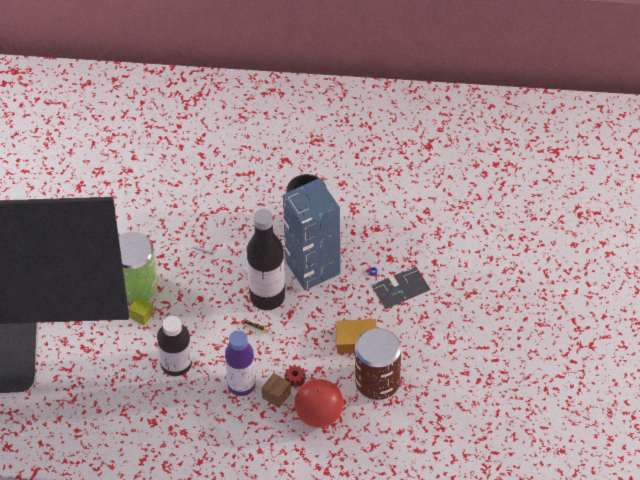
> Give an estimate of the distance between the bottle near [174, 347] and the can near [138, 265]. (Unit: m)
0.16 m.
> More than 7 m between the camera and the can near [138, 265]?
No.
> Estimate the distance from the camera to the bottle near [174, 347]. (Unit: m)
4.27 m.
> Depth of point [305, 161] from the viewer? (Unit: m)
4.58 m.
